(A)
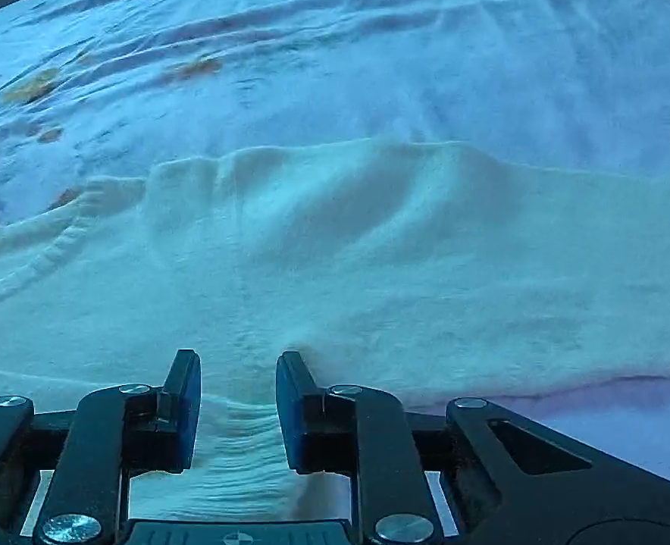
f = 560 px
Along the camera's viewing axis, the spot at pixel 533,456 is 8.1cm out.
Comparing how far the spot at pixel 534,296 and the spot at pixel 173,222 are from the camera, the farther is the spot at pixel 173,222.
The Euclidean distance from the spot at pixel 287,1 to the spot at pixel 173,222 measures 32.9cm.
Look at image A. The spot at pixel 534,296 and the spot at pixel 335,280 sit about 8.5cm from each other.
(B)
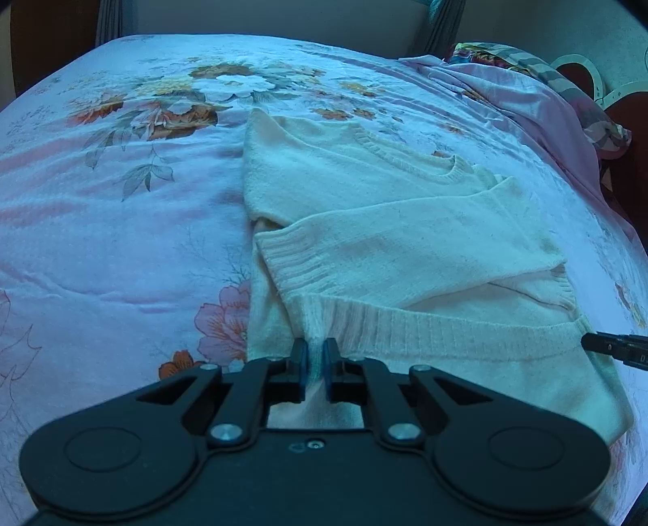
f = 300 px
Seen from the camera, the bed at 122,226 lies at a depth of 19.6cm.
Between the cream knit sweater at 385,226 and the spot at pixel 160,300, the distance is 17.2cm.
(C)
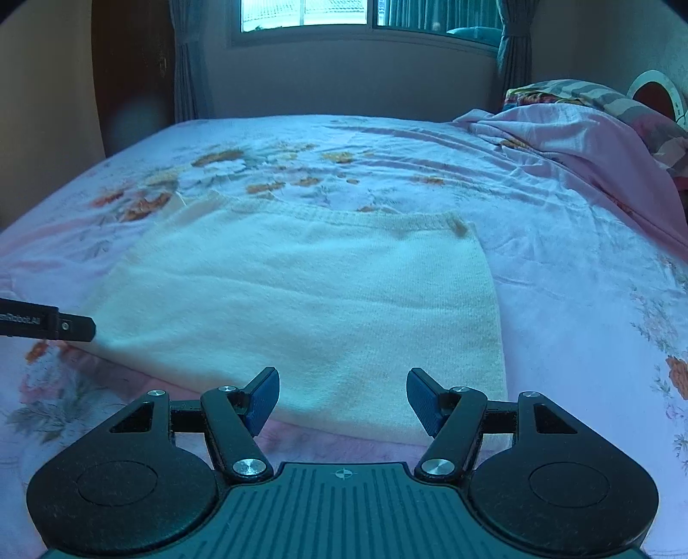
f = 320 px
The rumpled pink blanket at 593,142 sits 49.5cm from the camera.
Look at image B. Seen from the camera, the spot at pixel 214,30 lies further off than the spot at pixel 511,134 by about 55.5cm.
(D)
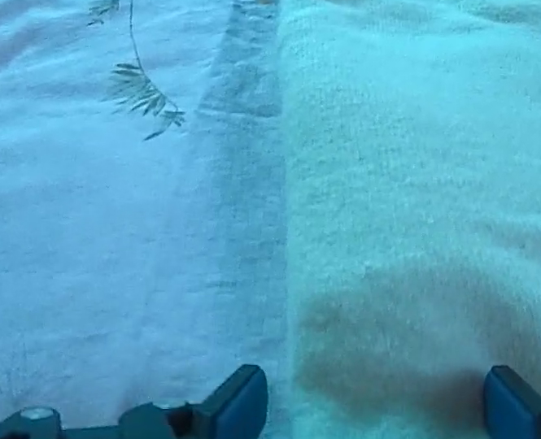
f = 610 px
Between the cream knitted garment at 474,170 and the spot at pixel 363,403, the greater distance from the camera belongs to the cream knitted garment at 474,170.
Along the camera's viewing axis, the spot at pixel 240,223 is 21.2cm out.
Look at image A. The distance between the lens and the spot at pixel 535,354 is 20.3cm.
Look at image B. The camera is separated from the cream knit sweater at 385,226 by 23.2cm.
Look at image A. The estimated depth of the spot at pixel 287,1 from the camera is 50.9cm.
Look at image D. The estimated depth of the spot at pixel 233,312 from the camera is 18.6cm.
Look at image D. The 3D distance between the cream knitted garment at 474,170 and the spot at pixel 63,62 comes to 20.4cm.
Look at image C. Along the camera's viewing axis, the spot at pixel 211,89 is 159.8cm out.
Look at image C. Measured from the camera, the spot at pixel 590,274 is 31.1cm away.
